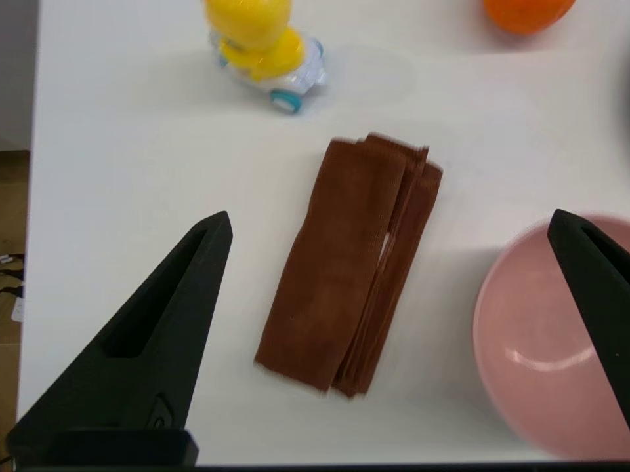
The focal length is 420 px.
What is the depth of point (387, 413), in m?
0.314
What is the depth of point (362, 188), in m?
0.294
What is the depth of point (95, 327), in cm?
32.2
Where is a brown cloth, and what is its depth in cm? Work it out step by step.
Pixel: (376, 185)
Endpoints: (294, 241), (405, 280)
Size in pixels = sqrt((405 - 294)^2 + (280 - 241)^2) = 118 px
Physical size: about 8.3 cm
Depth = focal length * physical size / size in pixels = 420 * 8.3 / 118 = 29.5 cm
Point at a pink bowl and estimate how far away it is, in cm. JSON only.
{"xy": [545, 382], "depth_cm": 30.0}
